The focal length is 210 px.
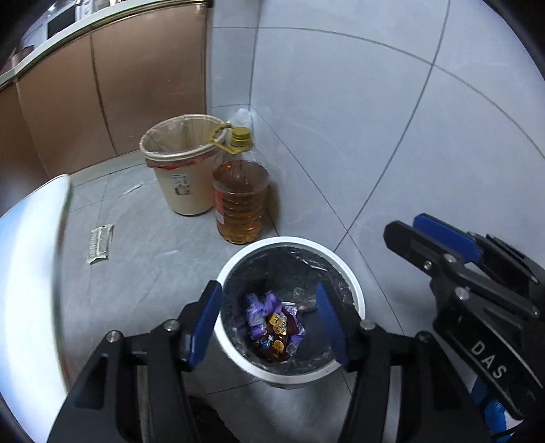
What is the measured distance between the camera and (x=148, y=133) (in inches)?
20.72

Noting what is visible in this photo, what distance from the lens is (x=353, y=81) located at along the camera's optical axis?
0.757 ft

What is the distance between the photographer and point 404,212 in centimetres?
22.6

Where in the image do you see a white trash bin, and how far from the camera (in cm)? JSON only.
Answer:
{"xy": [354, 290], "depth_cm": 32.6}

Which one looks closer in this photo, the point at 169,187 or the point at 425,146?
the point at 425,146

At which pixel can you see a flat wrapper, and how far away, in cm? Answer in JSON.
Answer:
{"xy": [98, 240], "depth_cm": 58.0}

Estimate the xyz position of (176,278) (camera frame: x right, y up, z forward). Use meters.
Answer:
(-0.273, -0.145, 0.563)

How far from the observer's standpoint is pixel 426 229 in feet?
0.394

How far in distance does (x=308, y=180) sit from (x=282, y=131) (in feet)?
0.528

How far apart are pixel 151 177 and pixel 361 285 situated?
893mm

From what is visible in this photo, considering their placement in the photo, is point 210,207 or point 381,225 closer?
point 381,225

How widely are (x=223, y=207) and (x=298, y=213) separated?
196 mm

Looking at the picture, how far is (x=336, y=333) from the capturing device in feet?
0.271

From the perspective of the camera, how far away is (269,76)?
465 mm

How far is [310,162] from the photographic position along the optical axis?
0.413 m

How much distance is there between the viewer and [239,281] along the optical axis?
14.49 inches

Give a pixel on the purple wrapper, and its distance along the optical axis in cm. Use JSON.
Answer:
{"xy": [261, 307], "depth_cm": 42.7}

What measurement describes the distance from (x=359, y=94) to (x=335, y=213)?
0.712ft

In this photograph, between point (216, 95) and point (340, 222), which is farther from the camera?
point (216, 95)

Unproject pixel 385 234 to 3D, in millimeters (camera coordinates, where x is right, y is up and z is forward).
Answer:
(72, -3, 116)

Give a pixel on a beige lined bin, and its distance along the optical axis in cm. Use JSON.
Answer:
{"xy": [184, 170], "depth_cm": 51.9}
